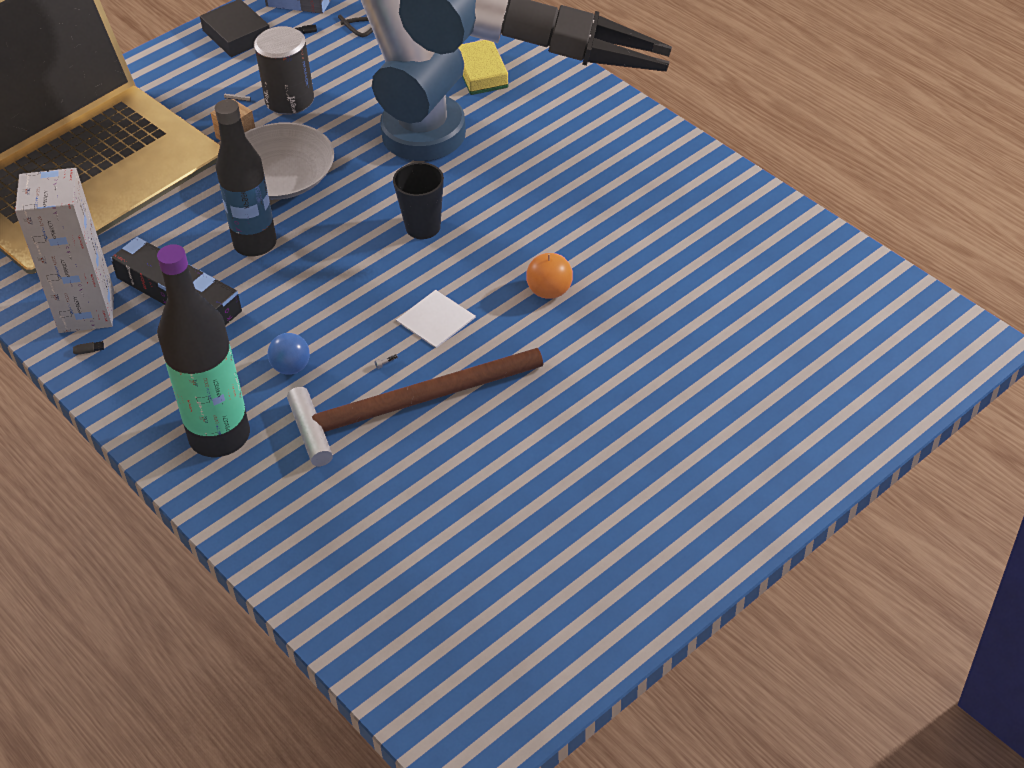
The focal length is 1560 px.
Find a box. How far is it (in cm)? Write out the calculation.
Location: (65, 249)
Edge pixels: (33, 260), (98, 240)
Size in pixels = sqrt((98 - 33)**2 + (260 - 240)**2) = 68 px
True size ~ 8.5 cm
Depth = focal length * true size / size in pixels = 1560 * 8.5 / 68 = 195.0 cm
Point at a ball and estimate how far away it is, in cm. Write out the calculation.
Location: (288, 353)
Edge pixels: (274, 339), (303, 368)
Size in pixels = sqrt((303 - 274)**2 + (368 - 339)**2) = 41 px
True size ~ 5.2 cm
Depth = focal length * true size / size in pixels = 1560 * 5.2 / 41 = 197.9 cm
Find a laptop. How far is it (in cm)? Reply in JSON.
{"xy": [83, 118], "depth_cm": 231.3}
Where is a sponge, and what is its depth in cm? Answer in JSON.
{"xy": [483, 67], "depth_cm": 233.8}
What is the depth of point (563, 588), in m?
1.744
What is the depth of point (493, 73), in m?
2.327
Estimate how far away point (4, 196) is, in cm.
220.0
